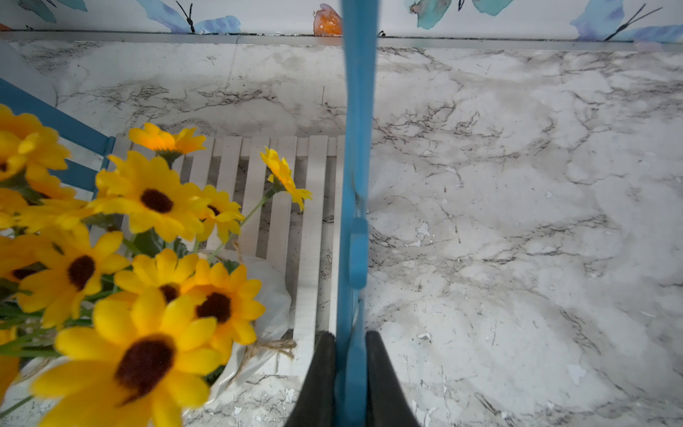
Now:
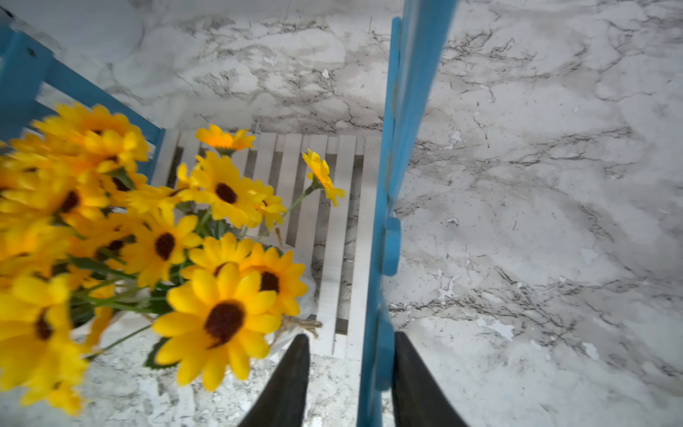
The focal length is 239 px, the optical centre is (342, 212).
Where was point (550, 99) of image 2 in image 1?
[521, 182]
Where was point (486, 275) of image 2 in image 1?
[467, 404]
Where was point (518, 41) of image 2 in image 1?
[483, 115]
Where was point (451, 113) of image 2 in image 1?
[416, 202]
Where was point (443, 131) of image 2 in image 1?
[408, 223]
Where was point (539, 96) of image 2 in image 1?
[509, 179]
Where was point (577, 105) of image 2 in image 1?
[549, 190]
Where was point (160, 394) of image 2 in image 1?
out of view
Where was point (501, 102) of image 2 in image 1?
[470, 187]
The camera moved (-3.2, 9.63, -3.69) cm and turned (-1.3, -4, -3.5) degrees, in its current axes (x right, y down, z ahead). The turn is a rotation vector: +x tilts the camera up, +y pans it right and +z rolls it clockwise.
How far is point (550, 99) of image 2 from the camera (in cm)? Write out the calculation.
In image 1: (521, 182)
Lens distortion: small, but non-square pixels can throw off triangulation
Depth ~ 26.7 cm
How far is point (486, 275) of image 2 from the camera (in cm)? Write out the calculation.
In image 1: (467, 404)
Lens distortion: small, but non-square pixels can throw off triangulation
Depth ~ 23.6 cm
